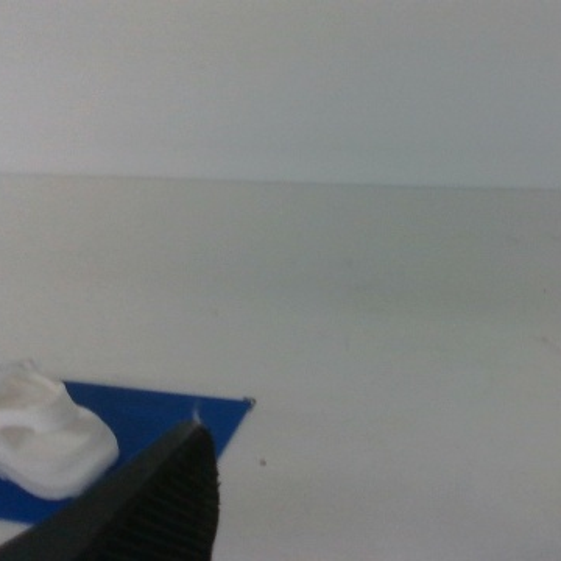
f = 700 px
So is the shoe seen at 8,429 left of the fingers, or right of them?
Going by the photo, left.
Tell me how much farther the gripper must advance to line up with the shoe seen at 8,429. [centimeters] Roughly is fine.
Approx. 20 centimeters.
